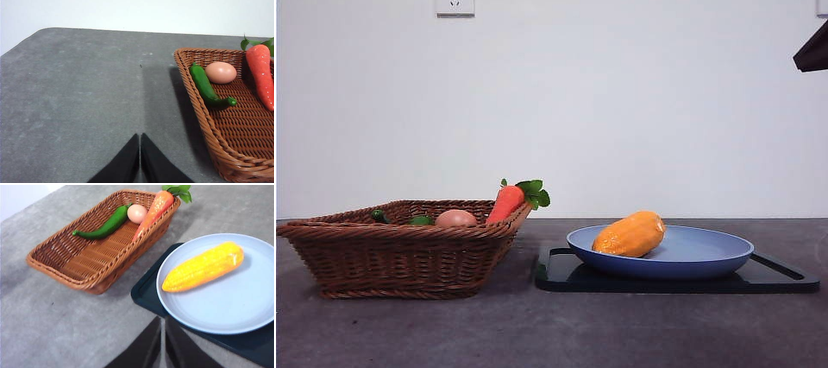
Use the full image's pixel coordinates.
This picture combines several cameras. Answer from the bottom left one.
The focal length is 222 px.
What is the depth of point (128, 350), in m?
0.083
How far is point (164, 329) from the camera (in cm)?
30.0
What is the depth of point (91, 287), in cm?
33.8
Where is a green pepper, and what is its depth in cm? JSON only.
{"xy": [106, 226], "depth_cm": 50.3}
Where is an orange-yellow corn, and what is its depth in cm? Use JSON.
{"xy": [203, 267], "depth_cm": 33.3}
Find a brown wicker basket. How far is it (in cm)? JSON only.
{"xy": [94, 262], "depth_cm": 45.9}
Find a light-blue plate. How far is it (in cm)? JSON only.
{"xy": [256, 300], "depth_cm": 32.1}
